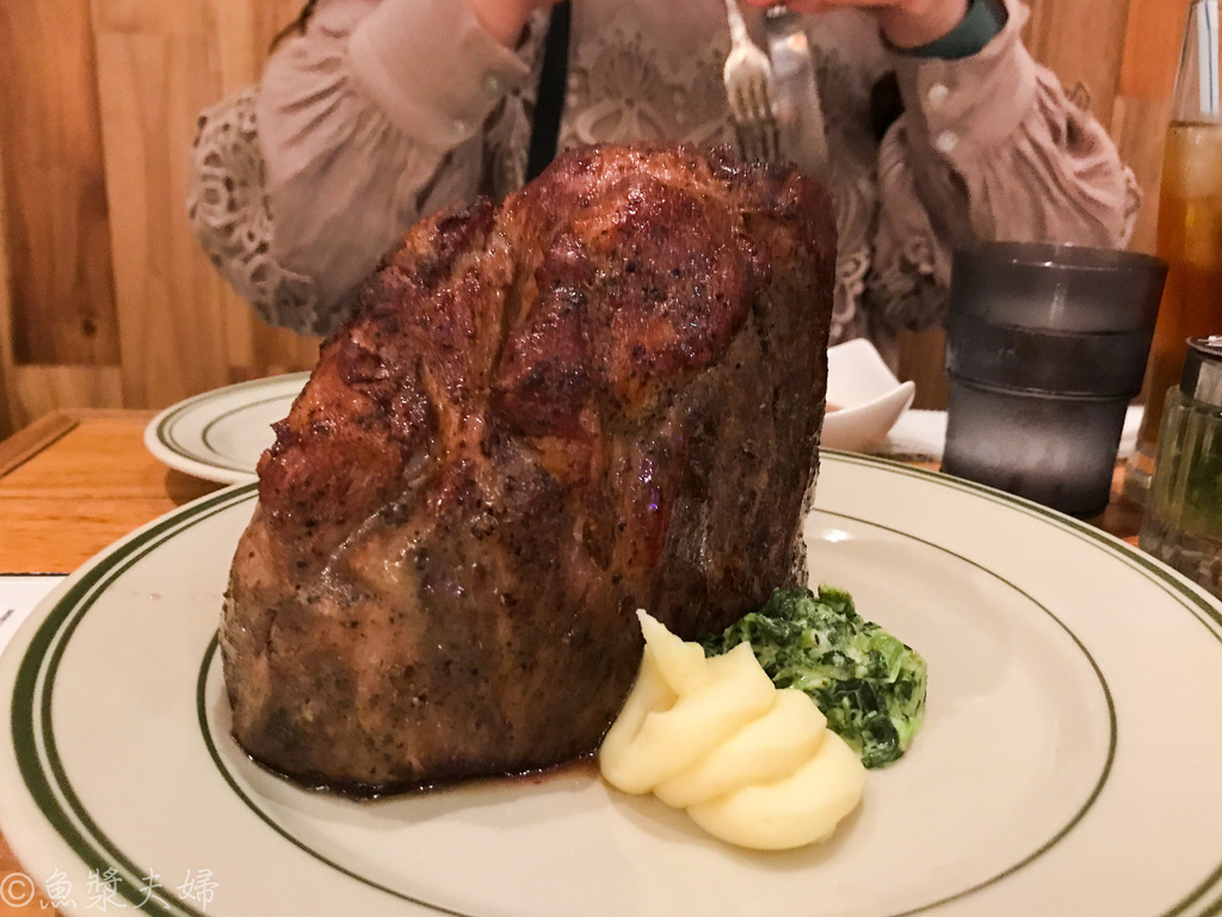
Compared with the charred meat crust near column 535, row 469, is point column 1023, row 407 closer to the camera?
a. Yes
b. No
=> b.
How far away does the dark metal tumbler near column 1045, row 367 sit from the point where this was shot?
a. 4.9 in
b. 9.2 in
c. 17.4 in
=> c.
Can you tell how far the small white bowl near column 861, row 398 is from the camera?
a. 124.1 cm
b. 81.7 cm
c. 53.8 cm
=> c.
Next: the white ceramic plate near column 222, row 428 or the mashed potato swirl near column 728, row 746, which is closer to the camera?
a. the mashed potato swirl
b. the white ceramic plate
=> a.
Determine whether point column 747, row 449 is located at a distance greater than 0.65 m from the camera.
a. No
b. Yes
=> a.
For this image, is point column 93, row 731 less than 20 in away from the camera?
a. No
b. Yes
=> b.
